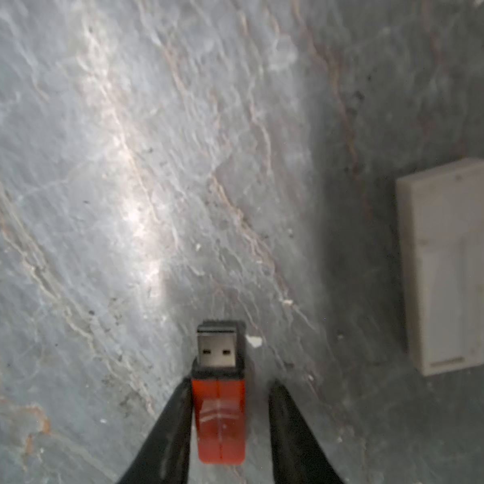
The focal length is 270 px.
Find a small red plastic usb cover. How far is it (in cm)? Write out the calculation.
Pixel: (218, 365)
Endpoints: (193, 393), (244, 392)
Apparent size = √((244 − 193)² + (393 − 392)²) = 51 px
Actual size ≈ 1.7 cm
Depth = focal length × actual size / apparent size = 270 × 1.7 / 51 = 9.0 cm
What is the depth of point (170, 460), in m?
0.066
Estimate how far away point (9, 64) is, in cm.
6.5
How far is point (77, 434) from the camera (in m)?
0.106
